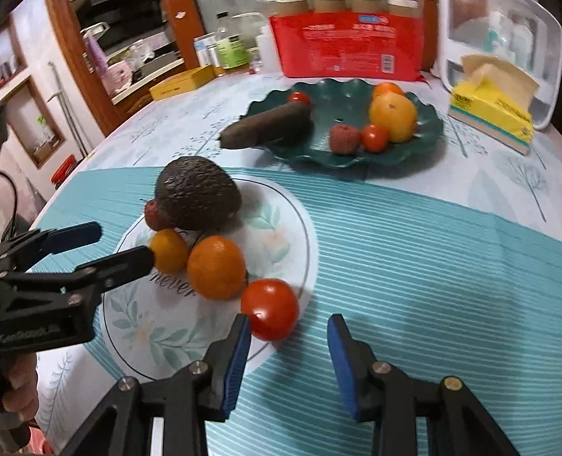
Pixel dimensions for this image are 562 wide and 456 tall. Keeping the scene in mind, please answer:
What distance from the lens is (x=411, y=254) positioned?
0.155 m

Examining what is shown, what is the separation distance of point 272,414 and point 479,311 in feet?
0.476

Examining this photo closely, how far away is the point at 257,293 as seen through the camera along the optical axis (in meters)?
0.129

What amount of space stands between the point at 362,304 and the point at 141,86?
170.5 cm

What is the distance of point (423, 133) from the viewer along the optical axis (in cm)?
22.3

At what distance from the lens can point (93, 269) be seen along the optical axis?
0.096m

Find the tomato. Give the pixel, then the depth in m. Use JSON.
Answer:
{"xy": [270, 309], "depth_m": 0.123}

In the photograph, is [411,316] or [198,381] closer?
[198,381]

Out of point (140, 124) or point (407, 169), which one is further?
point (140, 124)

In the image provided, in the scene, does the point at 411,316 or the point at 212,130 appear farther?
the point at 212,130

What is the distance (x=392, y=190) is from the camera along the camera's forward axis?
0.643 ft

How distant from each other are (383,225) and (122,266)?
0.176m

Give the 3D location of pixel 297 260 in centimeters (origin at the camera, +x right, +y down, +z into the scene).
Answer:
(1.1, 2.2, 16.9)

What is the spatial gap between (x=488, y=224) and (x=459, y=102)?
21.6 centimetres

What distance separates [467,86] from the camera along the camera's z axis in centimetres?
23.9

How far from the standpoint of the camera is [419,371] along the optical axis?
0.105m

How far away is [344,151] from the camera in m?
0.217

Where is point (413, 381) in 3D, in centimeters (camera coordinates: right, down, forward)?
(4.7, 5.3, 6.5)
